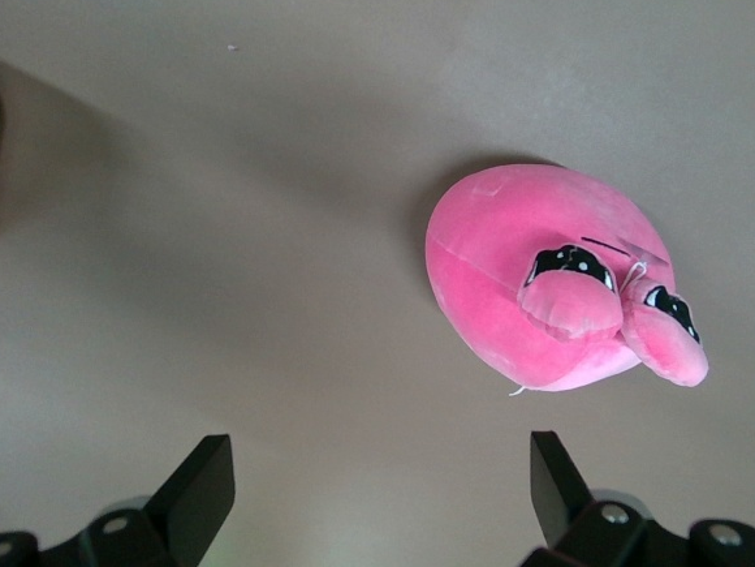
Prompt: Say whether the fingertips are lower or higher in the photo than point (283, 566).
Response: Higher

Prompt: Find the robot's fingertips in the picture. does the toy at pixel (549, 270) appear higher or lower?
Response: Higher

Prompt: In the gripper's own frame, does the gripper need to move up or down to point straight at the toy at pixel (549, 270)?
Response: Up

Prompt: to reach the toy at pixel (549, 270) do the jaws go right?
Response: Yes

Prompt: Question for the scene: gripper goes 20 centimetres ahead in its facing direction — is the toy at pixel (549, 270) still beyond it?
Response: No

